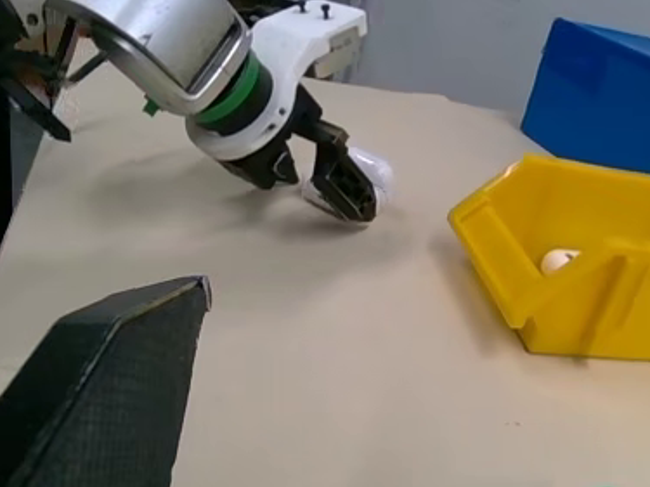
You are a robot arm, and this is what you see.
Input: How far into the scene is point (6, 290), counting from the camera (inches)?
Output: 13.3
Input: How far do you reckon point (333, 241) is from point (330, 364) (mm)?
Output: 133
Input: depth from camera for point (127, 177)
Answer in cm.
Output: 47.2
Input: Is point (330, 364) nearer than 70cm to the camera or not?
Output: yep
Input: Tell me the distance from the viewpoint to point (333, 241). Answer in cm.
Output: 45.7
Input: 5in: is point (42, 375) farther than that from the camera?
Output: nope
